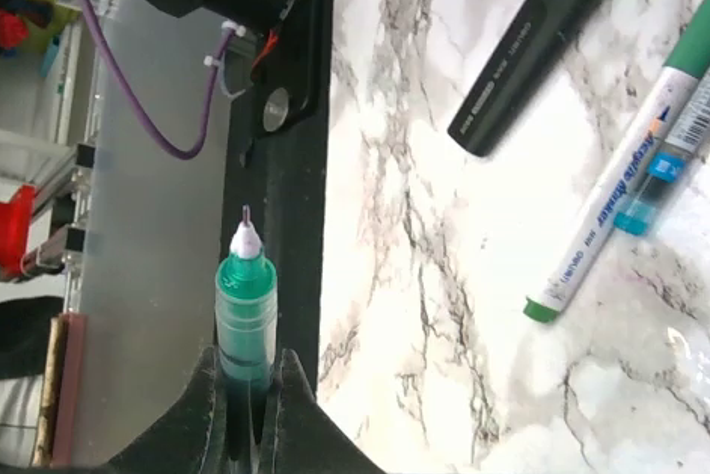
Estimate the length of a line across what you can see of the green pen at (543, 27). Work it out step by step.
True size ≈ 2.3 cm
Edge pixels: (519, 12), (569, 43)
Apparent size = sqrt((569 - 519)^2 + (43 - 12)^2) = 59 px
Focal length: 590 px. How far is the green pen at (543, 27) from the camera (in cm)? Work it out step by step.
Distance from the camera = focal length * true size / apparent size = 590 * 2.3 / 59 = 23.0 cm
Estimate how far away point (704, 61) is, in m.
0.181
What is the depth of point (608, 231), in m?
0.203
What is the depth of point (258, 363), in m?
0.107
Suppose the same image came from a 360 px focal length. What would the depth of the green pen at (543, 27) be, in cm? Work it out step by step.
Distance from the camera = focal length * true size / apparent size = 360 * 2.3 / 59 = 14.0 cm
